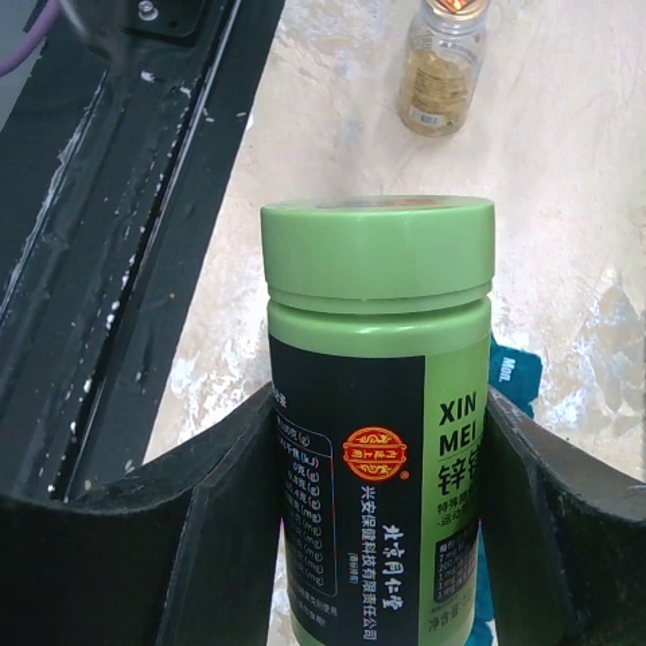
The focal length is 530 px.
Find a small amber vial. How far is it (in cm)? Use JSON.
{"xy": [447, 34], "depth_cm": 30.2}
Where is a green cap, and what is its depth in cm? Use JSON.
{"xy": [384, 255], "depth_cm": 9.2}
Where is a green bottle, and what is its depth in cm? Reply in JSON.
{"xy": [378, 281], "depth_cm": 9.4}
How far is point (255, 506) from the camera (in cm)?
10.3
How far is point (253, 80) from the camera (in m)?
0.381
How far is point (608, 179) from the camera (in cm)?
37.5
